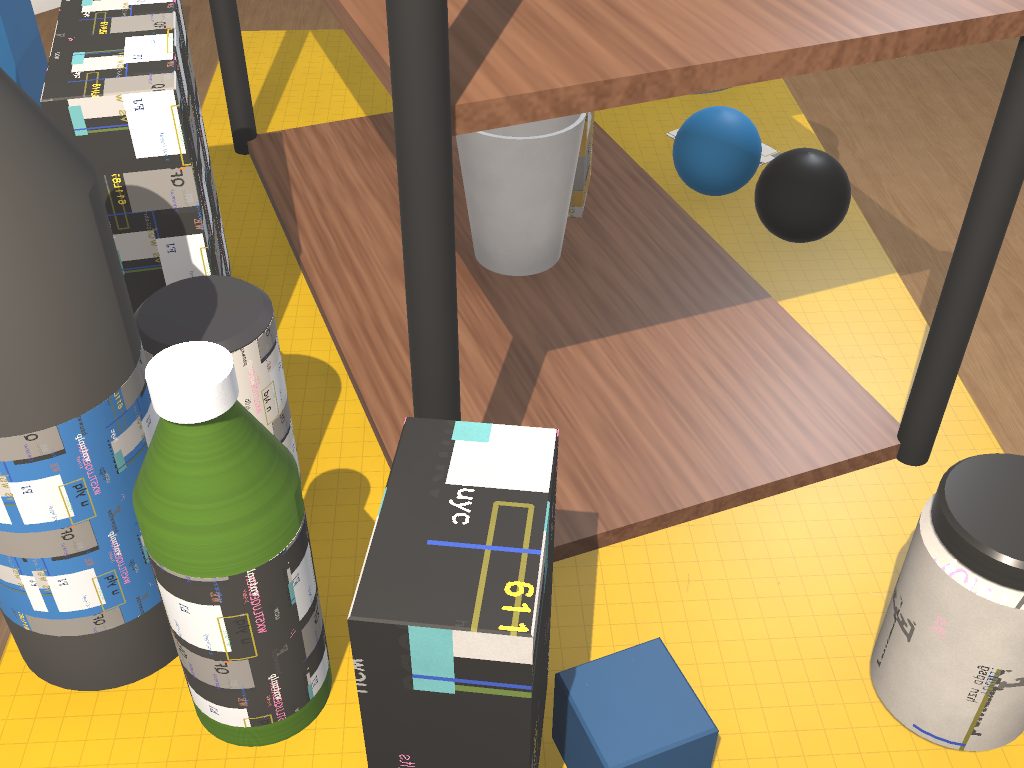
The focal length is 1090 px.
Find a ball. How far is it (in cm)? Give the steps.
Position in the image: (802, 195)
Edges: (754, 195), (850, 195)
Span in pixels = 850 - 754 = 96 px
Physical span: about 6.5 cm
Distance from the camera = focal length * physical span / span in pixels = 1090 * 6.5 / 96 = 73.8 cm
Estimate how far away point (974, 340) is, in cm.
184.2
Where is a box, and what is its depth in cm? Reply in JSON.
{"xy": [458, 598], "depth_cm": 34.1}
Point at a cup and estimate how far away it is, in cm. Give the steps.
Position in the image: (520, 191)
Edges: (467, 208), (571, 191)
Span in pixels = sqrt((571 - 467)^2 + (208 - 191)^2) = 105 px
Physical span: about 6.9 cm
Distance from the camera = focal length * physical span / span in pixels = 1090 * 6.9 / 105 = 71.6 cm
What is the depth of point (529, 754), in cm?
37.1
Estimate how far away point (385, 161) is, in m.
0.860
